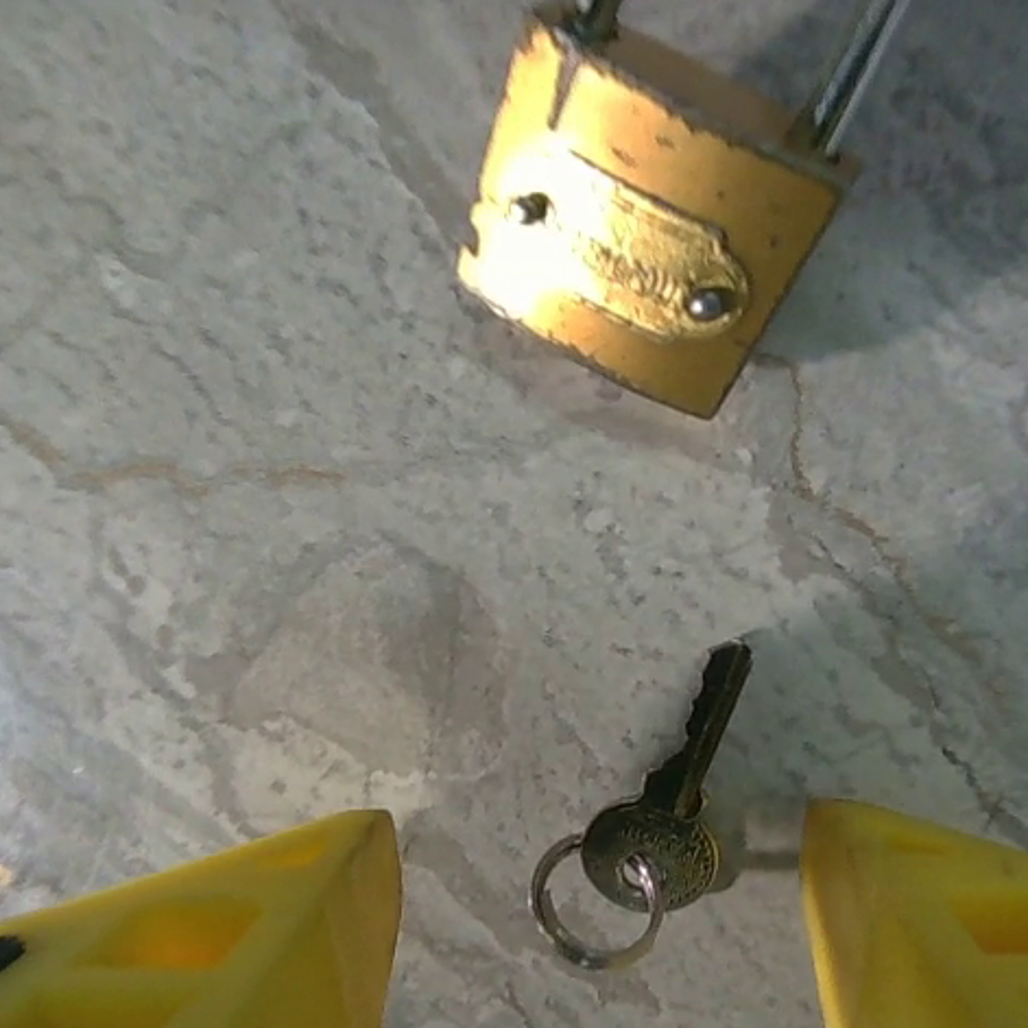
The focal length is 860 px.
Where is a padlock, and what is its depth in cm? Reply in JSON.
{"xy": [655, 206], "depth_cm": 7.0}
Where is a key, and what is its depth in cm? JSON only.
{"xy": [660, 830], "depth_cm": 9.6}
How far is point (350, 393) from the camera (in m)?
0.098
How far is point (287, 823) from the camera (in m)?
0.109
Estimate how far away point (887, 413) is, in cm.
8.8
